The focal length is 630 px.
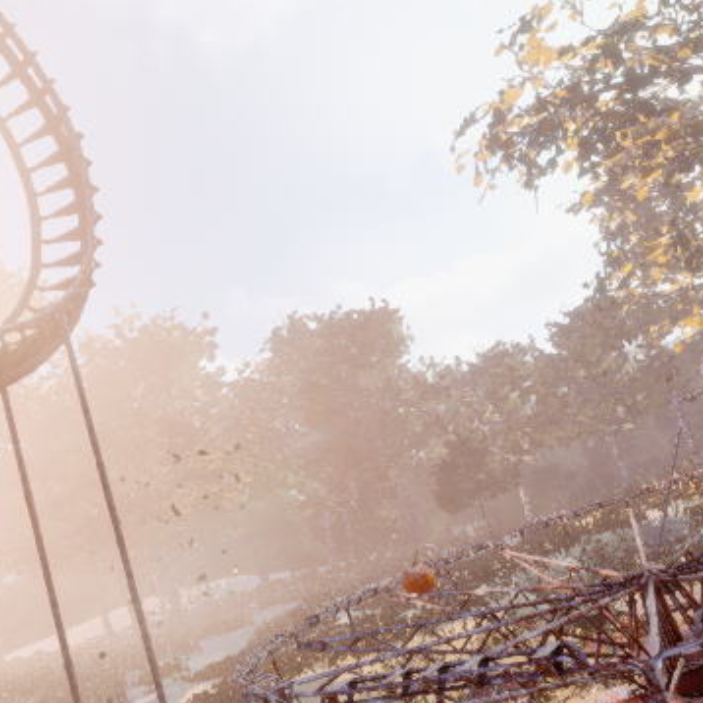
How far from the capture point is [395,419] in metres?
62.7

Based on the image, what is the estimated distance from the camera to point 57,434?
6218 cm

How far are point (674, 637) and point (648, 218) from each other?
65.6 meters

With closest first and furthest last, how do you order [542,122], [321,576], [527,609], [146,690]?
[527,609]
[542,122]
[146,690]
[321,576]

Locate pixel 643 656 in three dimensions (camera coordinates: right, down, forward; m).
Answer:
(3.42, 3.61, 7.12)

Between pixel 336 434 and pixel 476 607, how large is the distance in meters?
38.8

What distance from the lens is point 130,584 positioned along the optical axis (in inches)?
536

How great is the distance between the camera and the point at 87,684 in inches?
1500

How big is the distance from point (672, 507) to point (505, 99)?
71.1 feet

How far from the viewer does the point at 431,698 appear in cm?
1649

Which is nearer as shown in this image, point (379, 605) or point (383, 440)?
point (379, 605)

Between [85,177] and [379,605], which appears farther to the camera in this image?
[379,605]

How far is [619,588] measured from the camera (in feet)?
24.3

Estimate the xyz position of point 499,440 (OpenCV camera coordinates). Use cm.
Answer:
(1670, 1035, 7029)

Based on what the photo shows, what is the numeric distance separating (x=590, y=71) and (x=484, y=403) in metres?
46.9

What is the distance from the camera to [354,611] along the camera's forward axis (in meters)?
36.3

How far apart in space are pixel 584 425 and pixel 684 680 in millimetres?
59800

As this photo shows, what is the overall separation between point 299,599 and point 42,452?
2763 centimetres

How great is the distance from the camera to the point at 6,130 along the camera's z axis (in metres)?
19.3

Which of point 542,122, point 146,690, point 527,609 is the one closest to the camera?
point 527,609

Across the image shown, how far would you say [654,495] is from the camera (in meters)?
37.1

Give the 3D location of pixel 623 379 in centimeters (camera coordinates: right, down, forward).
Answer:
(2958, 340, 6853)
